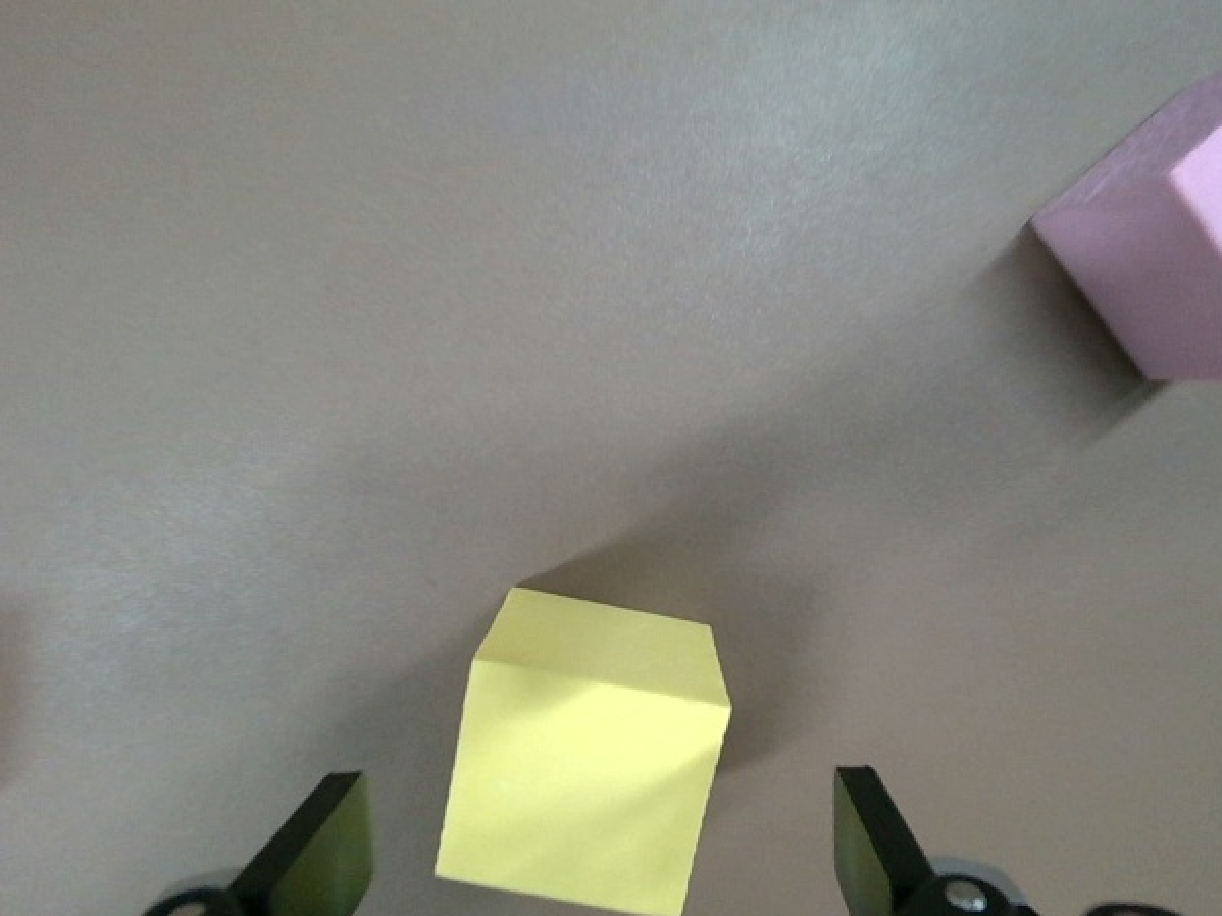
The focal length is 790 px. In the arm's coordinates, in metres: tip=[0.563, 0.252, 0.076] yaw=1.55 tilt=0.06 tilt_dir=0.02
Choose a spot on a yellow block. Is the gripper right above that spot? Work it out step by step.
Yellow block: pixel (596, 708)
Going straight down, the gripper lands at: (608, 753)
Offset right in the image: about -0.002 m
Offset up in the image: about 0.010 m
Image right, in the arm's axes = (cos(yaw), sin(yaw)) = (cos(1.55), sin(1.55)) = (0.021, 1.000)
Image up, in the arm's axes = (-sin(yaw), cos(yaw)) = (-1.000, 0.021)
Move = offset right * image right + offset up * image up = -0.002 * (0.021, 1.000) + 0.010 * (-1.000, 0.021) = (-0.010, -0.002) m
Target = tip + move = (0.563, 0.252) + (-0.010, -0.002) = (0.553, 0.250) m
Length of the move = sqrt((-0.010)^2 + (-0.002)^2) = 0.010 m
Lined up (within 0.02 m)? 0.010 < 0.02, so yes
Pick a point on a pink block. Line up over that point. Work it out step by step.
Pink block: pixel (1180, 233)
Going straight down, the gripper lands at: (608, 753)
Offset right in the image: about 0.133 m
Offset up in the image: about 0.113 m
Image right, in the arm's axes = (cos(yaw), sin(yaw)) = (cos(1.55), sin(1.55)) = (0.021, 1.000)
Image up, in the arm's axes = (-sin(yaw), cos(yaw)) = (-1.000, 0.021)
Move = offset right * image right + offset up * image up = 0.133 * (0.021, 1.000) + 0.113 * (-1.000, 0.021) = (-0.110, 0.135) m
Target = tip + move = (0.563, 0.252) + (-0.110, 0.135) = (0.453, 0.387) m
Length of the move = sqrt((-0.110)^2 + 0.135^2) = 0.174 m
Lined up before moving (within 0.02 m)? 0.174 >= 0.02, so no
